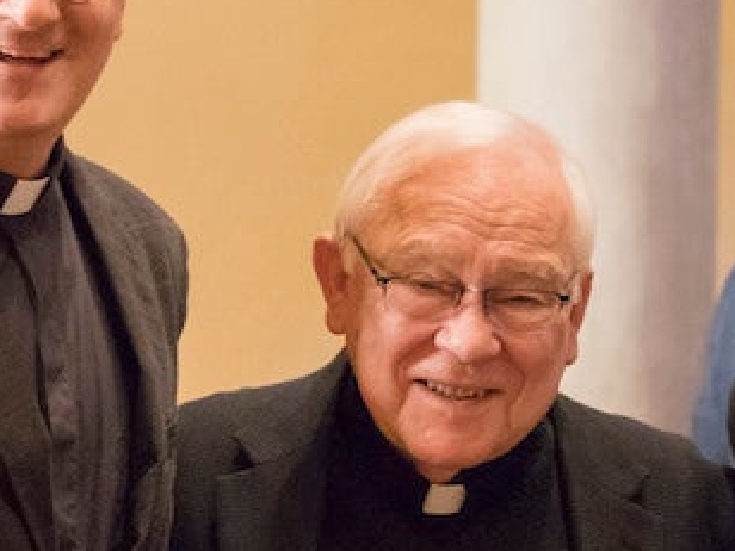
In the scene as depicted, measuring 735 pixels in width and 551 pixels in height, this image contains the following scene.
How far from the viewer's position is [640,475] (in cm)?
332

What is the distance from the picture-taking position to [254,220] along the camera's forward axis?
8.96 metres

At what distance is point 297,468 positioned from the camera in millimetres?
3261

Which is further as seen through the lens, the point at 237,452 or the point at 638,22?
the point at 638,22

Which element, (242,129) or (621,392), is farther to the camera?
(242,129)

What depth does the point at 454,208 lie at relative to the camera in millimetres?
3121

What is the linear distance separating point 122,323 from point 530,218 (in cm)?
49

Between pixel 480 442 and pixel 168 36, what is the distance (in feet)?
19.4

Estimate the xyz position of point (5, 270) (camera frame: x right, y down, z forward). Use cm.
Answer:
(-40, -1, 300)

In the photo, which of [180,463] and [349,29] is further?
[349,29]

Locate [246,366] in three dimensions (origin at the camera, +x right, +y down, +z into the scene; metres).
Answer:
(-0.40, 0.30, 8.93)

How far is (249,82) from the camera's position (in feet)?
29.4

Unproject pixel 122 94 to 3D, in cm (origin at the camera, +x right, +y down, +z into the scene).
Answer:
(-81, -60, 889)

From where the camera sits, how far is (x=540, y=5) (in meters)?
6.68

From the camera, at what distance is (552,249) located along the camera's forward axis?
3.13m

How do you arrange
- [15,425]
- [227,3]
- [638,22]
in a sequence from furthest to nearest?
[227,3] → [638,22] → [15,425]

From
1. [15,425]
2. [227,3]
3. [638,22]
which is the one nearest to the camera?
[15,425]

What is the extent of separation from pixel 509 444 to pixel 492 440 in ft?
0.12

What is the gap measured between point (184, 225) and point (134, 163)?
0.26 metres

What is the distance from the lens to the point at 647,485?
331 centimetres

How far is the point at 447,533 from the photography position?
3256 millimetres

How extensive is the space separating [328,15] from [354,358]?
5.81 meters

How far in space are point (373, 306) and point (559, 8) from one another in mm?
3602
